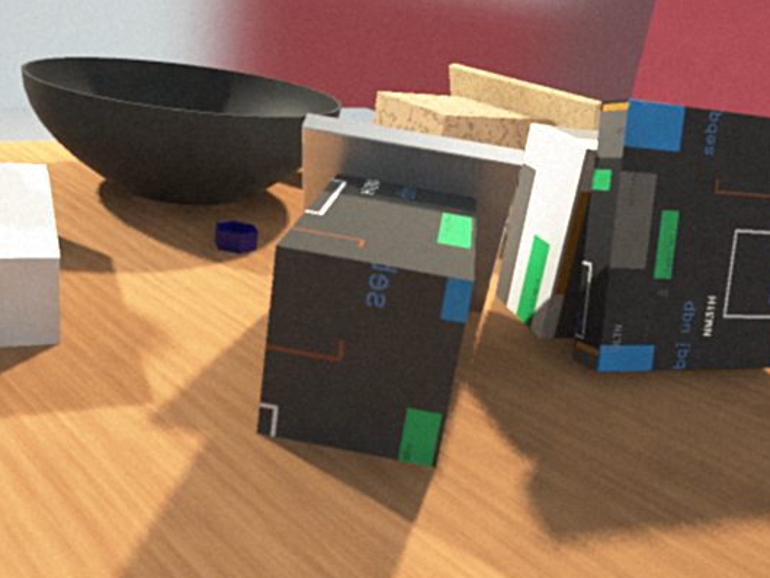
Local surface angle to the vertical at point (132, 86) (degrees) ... 23°
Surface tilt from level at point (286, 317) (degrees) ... 90°
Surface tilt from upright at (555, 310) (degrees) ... 1°
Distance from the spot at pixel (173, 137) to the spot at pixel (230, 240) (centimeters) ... 6 cm
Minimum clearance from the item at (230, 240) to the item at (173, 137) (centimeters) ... 3 cm
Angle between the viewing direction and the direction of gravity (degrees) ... 68°
